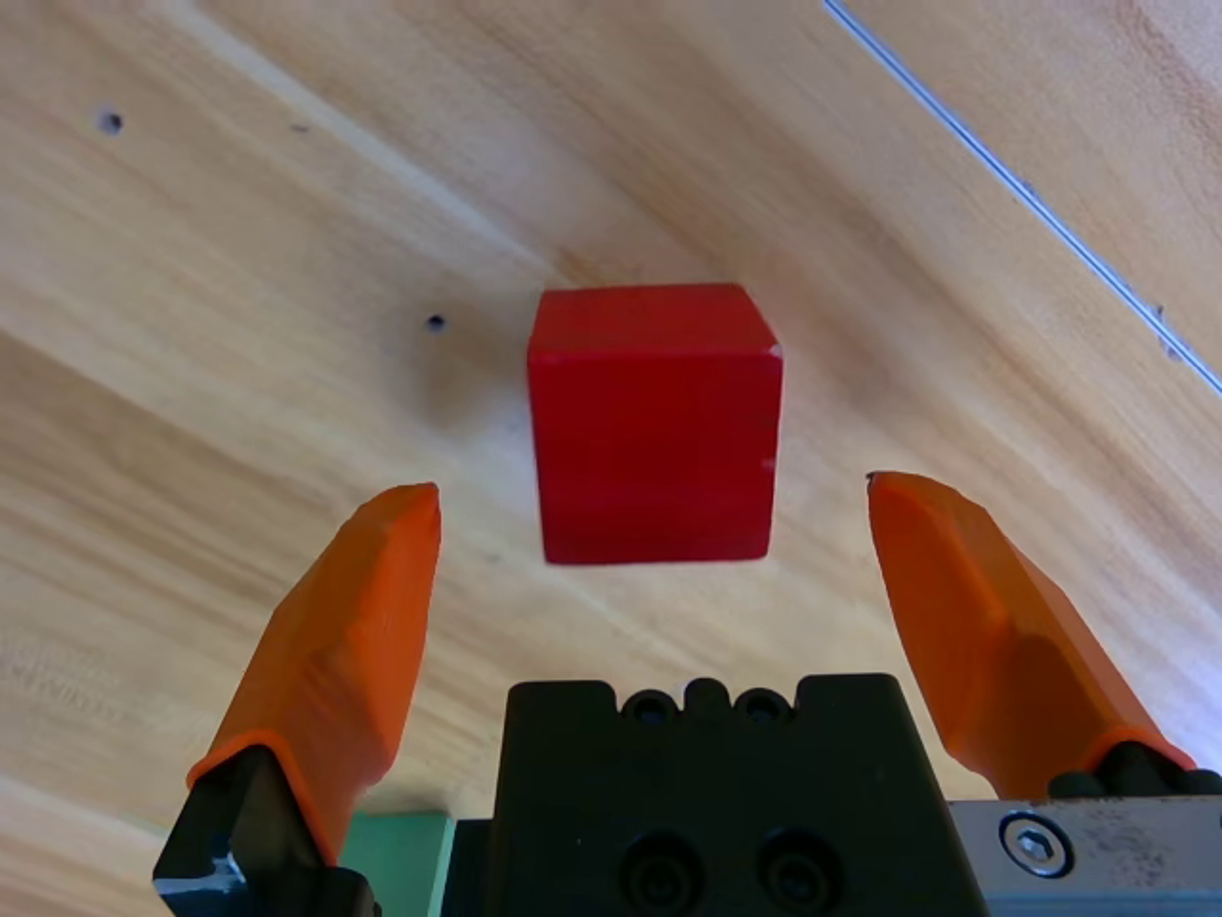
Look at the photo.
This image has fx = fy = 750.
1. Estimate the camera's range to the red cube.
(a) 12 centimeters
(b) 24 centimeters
a
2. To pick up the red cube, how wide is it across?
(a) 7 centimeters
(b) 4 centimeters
b
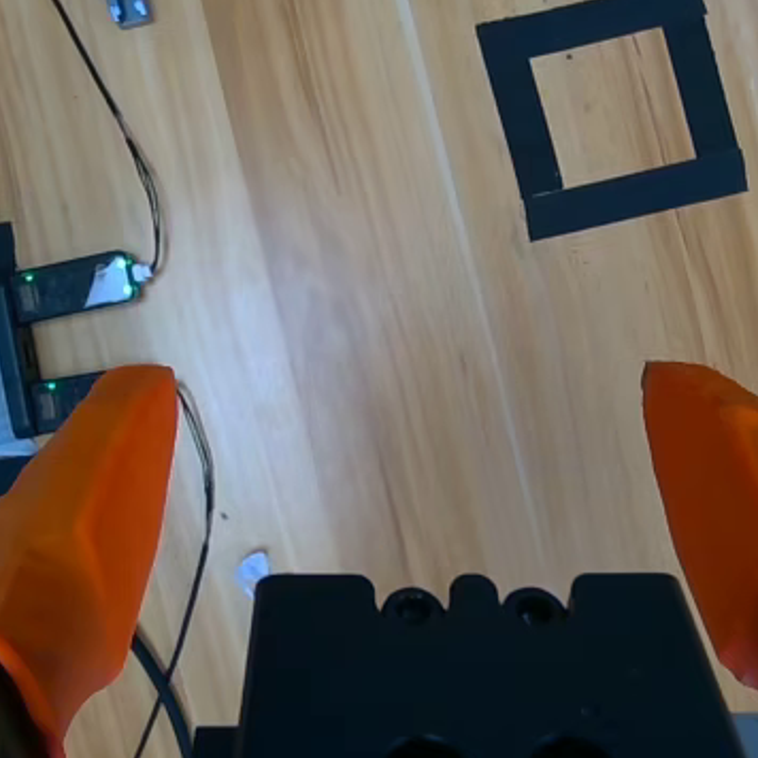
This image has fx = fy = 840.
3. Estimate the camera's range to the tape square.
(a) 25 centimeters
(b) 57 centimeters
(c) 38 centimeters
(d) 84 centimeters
c
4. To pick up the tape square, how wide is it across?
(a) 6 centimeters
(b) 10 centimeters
b
